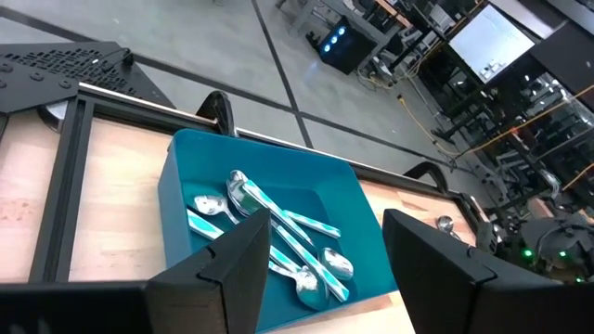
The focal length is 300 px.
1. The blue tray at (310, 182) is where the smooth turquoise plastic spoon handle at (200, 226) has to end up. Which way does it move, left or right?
right
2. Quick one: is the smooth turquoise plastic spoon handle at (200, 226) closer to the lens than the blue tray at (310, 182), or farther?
closer
